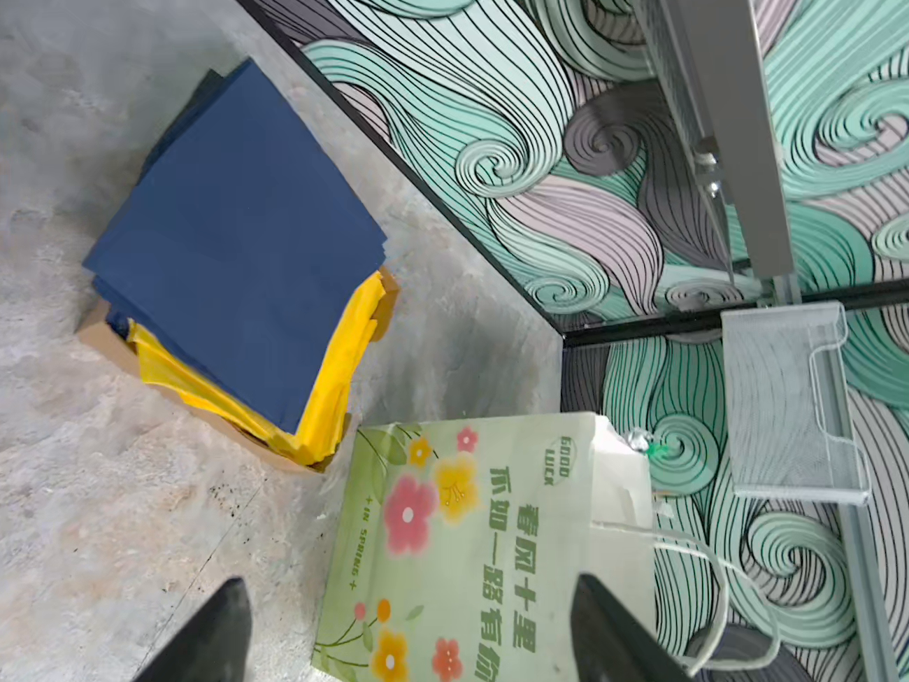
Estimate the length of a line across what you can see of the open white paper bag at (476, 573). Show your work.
Real span ~ 28.6 cm
Endpoints: (330, 573), (652, 573)
Span in the image = 652 - 330 = 322 px
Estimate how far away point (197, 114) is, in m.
0.341
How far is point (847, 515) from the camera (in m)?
0.656
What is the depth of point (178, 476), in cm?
36.8
